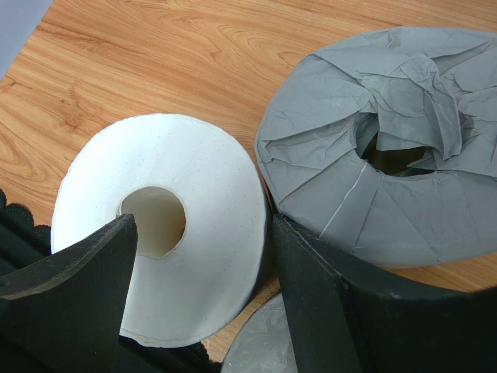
From the camera's view, is the gripper positioned to the right of the grey-wrapped roll seen at (416, 171)? (yes/no)
No.

From the camera's view, to reach the grey-wrapped roll seen at (416, 171), which way must the plain white roll seen at (214, 171) travel horizontally?
Right.

